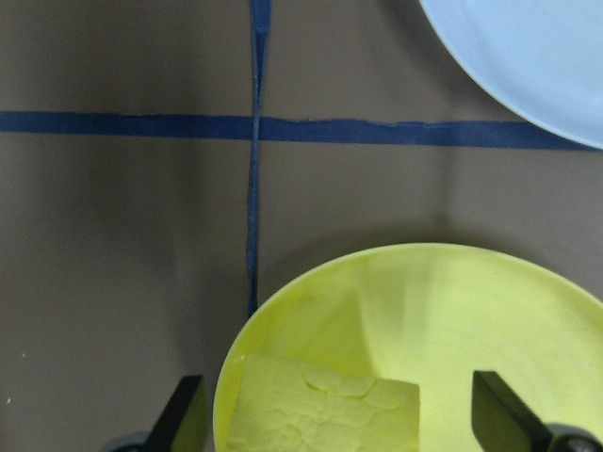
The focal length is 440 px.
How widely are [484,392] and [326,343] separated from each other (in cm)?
8.0

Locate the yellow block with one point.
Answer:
[325,410]

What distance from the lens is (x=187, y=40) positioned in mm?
192

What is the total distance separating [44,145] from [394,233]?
0.175 meters

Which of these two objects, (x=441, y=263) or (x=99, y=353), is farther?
(x=99, y=353)

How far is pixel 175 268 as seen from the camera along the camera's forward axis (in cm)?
21.5

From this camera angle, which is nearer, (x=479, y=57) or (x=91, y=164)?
(x=479, y=57)

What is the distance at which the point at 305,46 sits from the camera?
0.182m

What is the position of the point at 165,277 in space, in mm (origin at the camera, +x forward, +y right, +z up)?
(217, -70, -26)

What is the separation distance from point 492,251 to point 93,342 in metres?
0.205

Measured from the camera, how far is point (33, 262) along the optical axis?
23.2 centimetres

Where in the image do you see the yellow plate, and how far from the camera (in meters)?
[490,312], 0.184 meters

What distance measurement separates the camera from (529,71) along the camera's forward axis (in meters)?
0.163

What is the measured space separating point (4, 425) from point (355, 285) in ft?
0.774

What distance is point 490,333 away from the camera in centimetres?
18.7

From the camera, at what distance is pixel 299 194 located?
19.5 centimetres

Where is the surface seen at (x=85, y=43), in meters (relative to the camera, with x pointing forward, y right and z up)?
(0.201, -0.102, 0.084)

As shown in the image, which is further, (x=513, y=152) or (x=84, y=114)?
(x=84, y=114)

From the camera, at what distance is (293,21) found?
181mm
